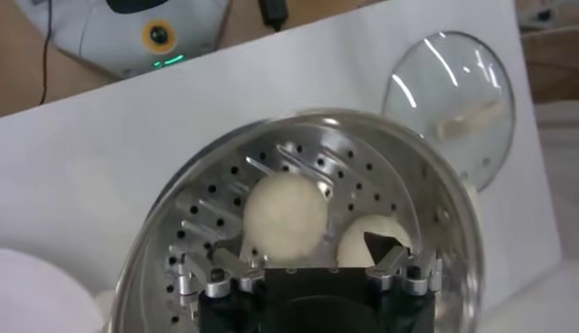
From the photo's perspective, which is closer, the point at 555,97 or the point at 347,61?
the point at 347,61

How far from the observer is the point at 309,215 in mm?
240

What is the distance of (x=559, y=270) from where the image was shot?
62.5 cm

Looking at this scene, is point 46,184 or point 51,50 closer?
point 46,184

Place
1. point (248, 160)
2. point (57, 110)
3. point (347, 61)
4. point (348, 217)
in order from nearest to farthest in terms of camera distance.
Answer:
point (248, 160) → point (348, 217) → point (57, 110) → point (347, 61)

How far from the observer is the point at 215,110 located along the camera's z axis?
0.409m

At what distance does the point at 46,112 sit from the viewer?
0.348 m

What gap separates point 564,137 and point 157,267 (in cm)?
148.9

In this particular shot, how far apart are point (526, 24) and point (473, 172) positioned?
3.691ft

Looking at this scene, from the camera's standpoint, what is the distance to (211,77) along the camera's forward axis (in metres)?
0.406

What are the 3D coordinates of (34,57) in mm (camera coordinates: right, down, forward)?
(-821, -358, 948)

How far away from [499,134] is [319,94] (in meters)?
0.361

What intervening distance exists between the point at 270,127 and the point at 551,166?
4.033ft

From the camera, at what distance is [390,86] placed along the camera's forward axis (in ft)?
1.613

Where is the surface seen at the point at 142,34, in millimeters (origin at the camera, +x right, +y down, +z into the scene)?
(-418, -375, 828)

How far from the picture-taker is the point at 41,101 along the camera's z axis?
939 mm

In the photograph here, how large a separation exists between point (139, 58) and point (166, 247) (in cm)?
78.2

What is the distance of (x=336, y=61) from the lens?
0.463 metres

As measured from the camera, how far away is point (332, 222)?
294 mm

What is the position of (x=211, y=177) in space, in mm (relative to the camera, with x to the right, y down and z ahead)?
(-69, 7, 252)

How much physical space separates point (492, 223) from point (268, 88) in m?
0.490

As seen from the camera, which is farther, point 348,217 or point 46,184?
point 46,184

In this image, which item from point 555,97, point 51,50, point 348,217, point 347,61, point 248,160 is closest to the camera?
point 248,160
